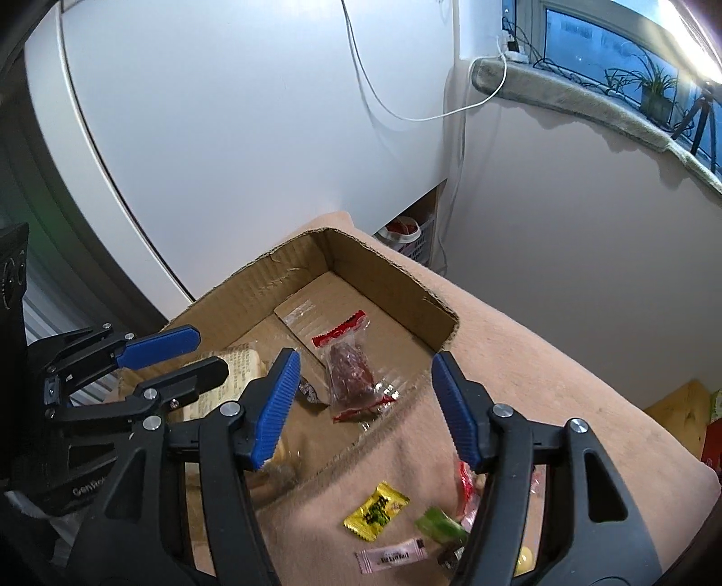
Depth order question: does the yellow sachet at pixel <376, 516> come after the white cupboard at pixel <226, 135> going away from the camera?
No
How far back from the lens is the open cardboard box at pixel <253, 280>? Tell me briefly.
About 25 centimeters.
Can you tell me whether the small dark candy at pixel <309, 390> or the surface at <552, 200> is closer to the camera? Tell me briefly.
Going with the small dark candy at pixel <309, 390>.
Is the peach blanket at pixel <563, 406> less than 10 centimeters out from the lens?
No
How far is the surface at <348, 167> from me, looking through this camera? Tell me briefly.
Somewhere near 40 centimeters.
